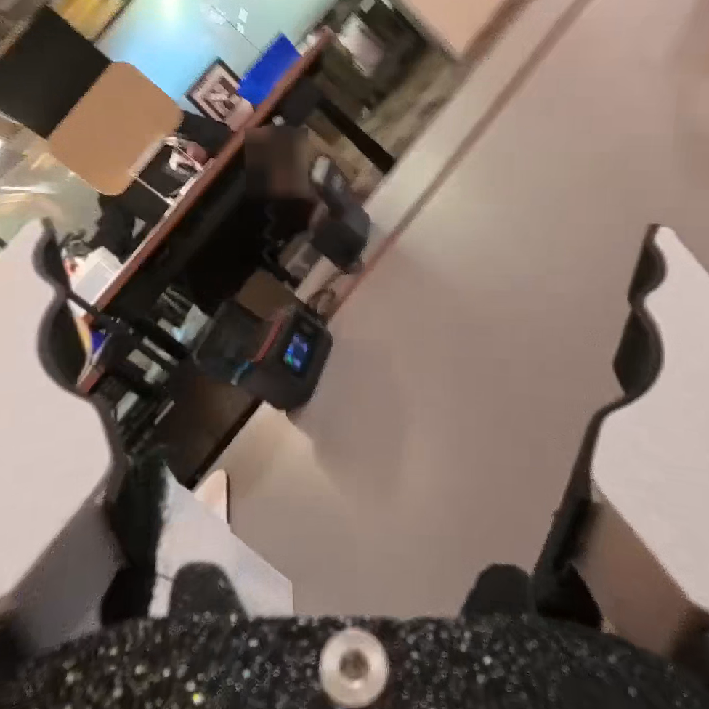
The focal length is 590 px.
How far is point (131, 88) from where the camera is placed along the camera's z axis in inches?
60.42

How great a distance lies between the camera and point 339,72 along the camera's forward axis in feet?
13.009

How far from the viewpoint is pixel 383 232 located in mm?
603

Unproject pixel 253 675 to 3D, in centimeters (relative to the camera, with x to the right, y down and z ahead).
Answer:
(-0.9, 2.6, 5.4)

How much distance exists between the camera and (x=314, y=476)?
40.5 cm

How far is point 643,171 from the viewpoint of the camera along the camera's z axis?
1.042 ft

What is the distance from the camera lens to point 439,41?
12.712ft

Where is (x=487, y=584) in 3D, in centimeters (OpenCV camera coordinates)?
(1.3, 2.2, 6.5)

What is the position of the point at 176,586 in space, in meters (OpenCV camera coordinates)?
(-0.018, 0.022, 0.063)

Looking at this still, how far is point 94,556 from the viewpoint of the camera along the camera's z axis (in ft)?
0.236

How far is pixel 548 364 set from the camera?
291 millimetres

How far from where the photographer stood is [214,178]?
1.666 m
